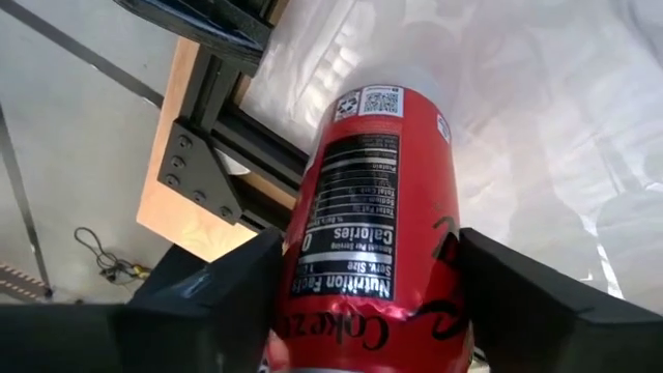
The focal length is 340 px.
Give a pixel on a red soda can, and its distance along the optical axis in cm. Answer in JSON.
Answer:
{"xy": [378, 217], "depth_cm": 9.4}

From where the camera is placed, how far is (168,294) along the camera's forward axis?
0.210 feet

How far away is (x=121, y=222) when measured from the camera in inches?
76.14

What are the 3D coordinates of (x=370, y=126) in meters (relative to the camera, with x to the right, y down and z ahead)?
(0.013, -0.022, 0.119)

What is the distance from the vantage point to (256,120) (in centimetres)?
19.3

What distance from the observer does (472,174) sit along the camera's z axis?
0.18m

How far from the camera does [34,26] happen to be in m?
1.21

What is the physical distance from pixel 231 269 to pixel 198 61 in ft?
0.40

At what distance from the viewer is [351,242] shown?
0.09 m

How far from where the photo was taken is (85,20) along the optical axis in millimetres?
1124

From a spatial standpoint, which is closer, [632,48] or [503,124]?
[632,48]

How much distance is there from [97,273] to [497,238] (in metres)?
3.07

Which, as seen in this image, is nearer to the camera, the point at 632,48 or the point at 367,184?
the point at 367,184

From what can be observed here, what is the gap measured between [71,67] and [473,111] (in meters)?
1.61

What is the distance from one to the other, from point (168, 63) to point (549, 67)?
125.0 cm

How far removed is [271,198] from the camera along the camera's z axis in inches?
8.92

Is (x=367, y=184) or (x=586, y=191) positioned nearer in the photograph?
(x=367, y=184)

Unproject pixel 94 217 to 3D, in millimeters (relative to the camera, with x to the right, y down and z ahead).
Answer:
(-1427, 162, 1976)
